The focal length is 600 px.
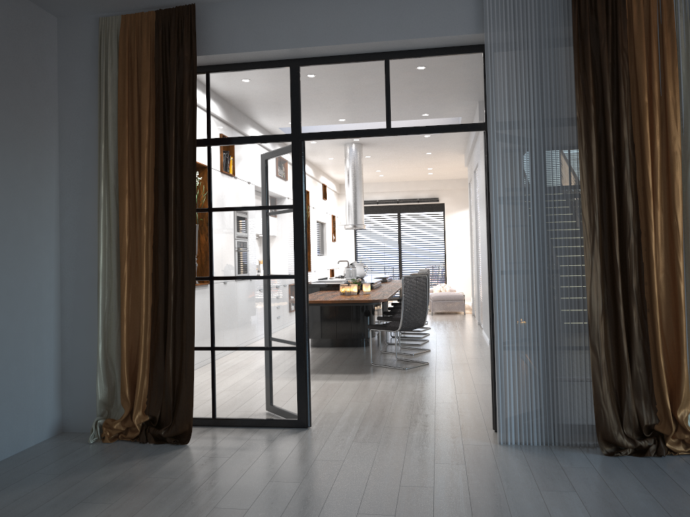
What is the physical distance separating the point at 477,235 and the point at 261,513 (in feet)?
26.8

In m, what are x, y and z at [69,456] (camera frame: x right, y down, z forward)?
(-1.76, 1.37, 3.83)

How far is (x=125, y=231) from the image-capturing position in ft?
13.8

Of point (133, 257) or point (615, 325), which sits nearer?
point (615, 325)

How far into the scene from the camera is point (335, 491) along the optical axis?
314 centimetres

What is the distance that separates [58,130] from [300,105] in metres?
1.81

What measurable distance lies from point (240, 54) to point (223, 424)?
2.70 metres

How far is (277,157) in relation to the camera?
14.5ft

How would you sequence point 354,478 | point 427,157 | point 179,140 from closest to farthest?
1. point 354,478
2. point 179,140
3. point 427,157

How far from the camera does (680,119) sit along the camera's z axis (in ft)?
12.2

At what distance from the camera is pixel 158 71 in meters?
4.26

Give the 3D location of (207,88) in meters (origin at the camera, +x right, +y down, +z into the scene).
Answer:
(-1.03, -1.16, 4.50)

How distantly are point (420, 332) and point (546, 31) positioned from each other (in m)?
6.36

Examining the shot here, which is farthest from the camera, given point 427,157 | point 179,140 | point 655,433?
point 427,157

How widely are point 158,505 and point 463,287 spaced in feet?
46.3

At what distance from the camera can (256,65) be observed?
4.44 m

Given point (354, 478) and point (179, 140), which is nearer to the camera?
point (354, 478)

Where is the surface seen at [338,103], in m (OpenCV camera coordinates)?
(-0.05, -1.02, 4.35)

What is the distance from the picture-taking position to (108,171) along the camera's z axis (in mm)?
4303

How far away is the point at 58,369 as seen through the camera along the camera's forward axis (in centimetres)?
437

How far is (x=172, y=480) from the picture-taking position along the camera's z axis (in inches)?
132

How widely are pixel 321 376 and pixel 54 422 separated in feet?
8.72

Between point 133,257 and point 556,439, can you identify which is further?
point 133,257
